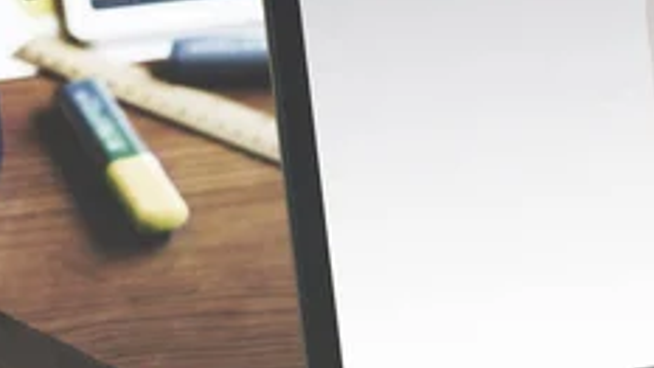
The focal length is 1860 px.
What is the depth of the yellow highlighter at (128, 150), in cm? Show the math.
Endpoints: (72, 79), (172, 232)
True span ≈ 10.1 cm
Apparent span = √((172 − 72)² + (232 − 79)²) = 183 px
Distance = focal length × true span ÷ apparent span = 1860 × 10.1 ÷ 183 = 102.7 cm
